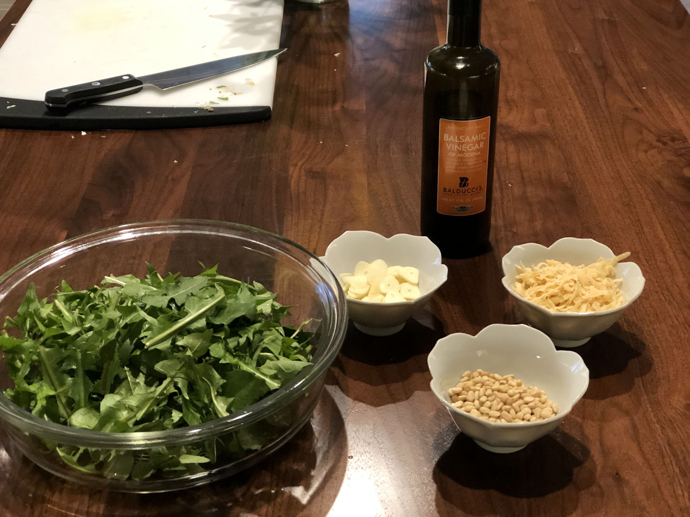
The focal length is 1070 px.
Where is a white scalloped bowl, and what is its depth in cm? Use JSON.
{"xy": [507, 360], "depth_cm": 82.9}
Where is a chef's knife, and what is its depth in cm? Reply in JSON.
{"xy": [151, 79], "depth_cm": 128.3}
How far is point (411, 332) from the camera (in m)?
0.91
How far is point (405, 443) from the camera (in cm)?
79.9
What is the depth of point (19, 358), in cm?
79.0
